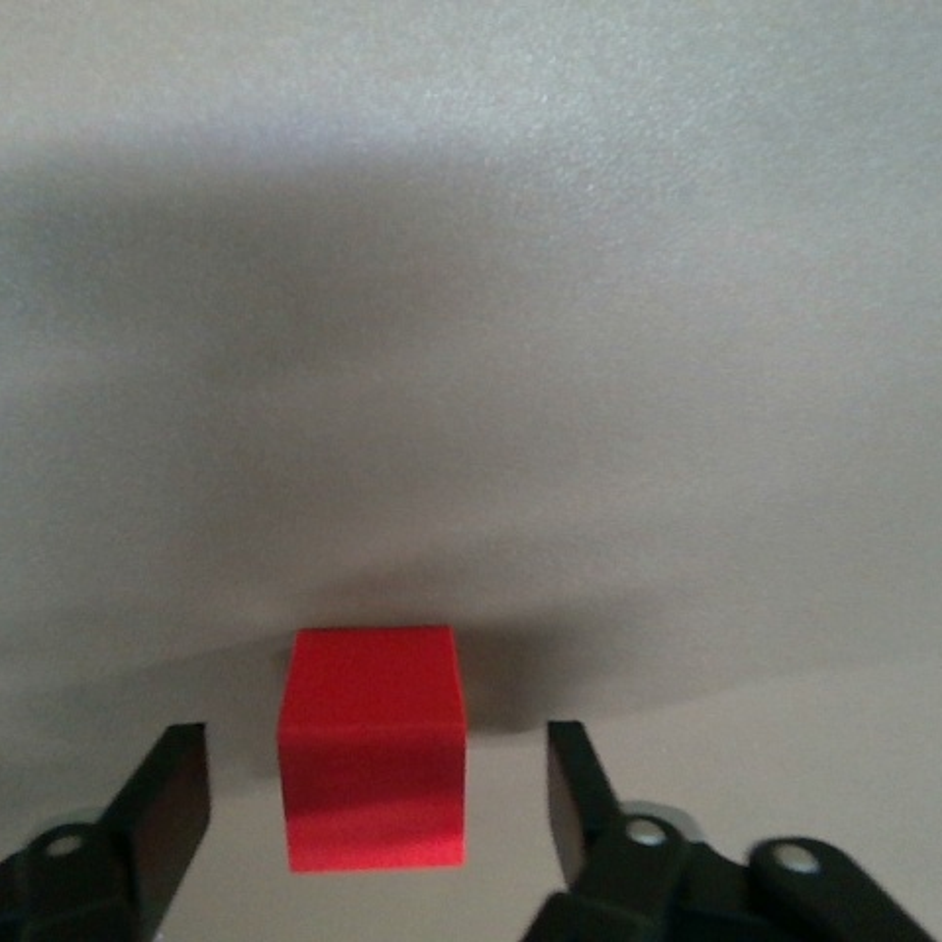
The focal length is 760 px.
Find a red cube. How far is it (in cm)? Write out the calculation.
Position in the image: (373, 746)
Opposite edges: (369, 629), (374, 871)
Size in pixels = sqrt((374 - 369)^2 + (871 - 629)^2) = 242 px
Physical size: about 4.8 cm
Distance = focal length * physical size / size in pixels = 760 * 4.8 / 242 = 15.1 cm
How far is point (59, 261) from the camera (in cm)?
14.0
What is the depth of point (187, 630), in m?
0.168
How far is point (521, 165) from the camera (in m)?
0.138
